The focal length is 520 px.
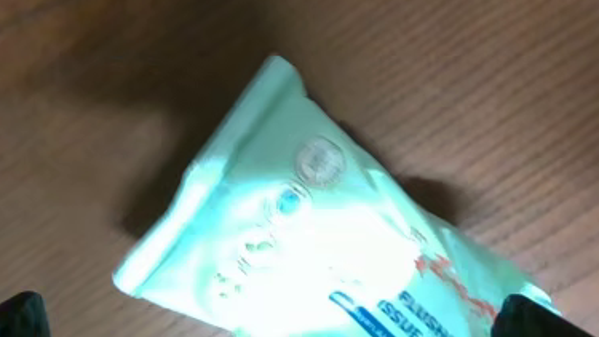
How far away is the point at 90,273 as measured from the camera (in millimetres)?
180

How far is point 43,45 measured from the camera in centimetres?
16.9

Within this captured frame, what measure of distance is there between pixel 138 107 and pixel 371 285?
96 millimetres

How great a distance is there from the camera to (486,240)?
0.189 metres

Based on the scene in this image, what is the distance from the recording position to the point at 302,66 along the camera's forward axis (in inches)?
6.95

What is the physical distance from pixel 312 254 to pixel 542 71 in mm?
103

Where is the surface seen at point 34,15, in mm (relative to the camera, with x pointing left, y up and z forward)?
(90, 52, 167)

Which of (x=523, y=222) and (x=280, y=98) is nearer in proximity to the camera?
(x=280, y=98)

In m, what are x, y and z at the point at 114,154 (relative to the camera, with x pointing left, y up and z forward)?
(0.064, 0.005, 0.175)

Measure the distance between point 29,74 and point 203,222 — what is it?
8.0 centimetres

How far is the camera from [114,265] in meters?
0.180

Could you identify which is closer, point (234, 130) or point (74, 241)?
point (234, 130)

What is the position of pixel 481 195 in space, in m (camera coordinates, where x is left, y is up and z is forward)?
(-0.063, -0.009, 0.187)

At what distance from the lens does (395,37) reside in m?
0.178

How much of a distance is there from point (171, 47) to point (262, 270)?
3.15 inches

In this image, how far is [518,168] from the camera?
18.6 centimetres

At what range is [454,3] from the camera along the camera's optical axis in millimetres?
178

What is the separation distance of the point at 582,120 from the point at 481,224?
0.165ft

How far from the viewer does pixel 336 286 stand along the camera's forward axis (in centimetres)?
15.9

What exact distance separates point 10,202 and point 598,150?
0.206m
